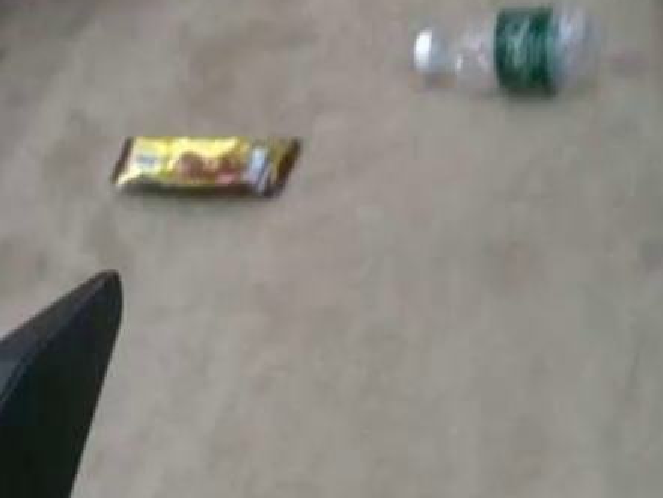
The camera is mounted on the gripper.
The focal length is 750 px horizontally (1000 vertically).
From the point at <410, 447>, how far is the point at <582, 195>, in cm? Around 22.9 cm
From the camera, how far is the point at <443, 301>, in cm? Around 58.7 cm
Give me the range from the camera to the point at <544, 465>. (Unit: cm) Around 47.6 cm
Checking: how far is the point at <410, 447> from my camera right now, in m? Around 0.513 m
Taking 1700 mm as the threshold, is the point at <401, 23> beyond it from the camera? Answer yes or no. No
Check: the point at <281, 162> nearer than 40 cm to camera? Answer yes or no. No
